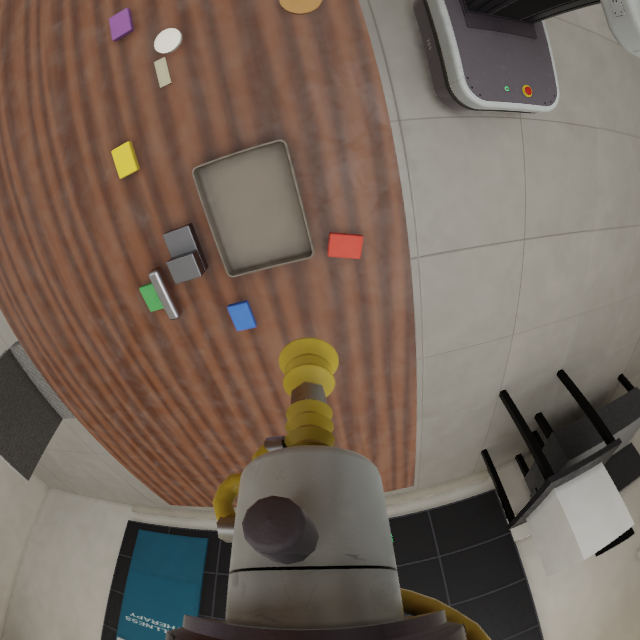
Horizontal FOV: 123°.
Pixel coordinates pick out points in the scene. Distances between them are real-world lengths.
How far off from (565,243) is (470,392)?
1.114 metres

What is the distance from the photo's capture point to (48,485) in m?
2.979

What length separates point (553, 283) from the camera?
1.350 m

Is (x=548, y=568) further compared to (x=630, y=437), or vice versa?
(x=630, y=437)

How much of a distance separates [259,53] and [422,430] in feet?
7.157

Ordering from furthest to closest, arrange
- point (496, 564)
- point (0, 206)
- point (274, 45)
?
1. point (496, 564)
2. point (0, 206)
3. point (274, 45)

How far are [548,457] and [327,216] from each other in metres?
2.688

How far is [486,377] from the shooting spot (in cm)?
170.4

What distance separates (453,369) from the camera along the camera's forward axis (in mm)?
1644

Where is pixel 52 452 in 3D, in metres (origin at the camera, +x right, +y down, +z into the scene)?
(-3.158, 1.564, 2.271)

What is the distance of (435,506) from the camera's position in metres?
2.328

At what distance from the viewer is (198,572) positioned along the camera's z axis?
6.730 feet

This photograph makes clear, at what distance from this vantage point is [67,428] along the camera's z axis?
6.431 feet

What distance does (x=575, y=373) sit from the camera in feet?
5.866

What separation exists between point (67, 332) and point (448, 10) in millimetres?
1432

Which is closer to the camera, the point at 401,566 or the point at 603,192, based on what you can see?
the point at 603,192

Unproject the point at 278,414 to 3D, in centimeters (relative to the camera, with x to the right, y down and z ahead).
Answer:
(-9.5, 21.7, 65.9)

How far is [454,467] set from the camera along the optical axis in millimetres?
2328

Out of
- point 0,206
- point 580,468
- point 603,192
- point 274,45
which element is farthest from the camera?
point 580,468

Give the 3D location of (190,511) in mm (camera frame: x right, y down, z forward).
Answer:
(-1480, 2189, 2708)

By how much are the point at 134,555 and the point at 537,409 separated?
172.79 inches

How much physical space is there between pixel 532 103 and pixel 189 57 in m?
1.101

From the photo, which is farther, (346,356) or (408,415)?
(408,415)
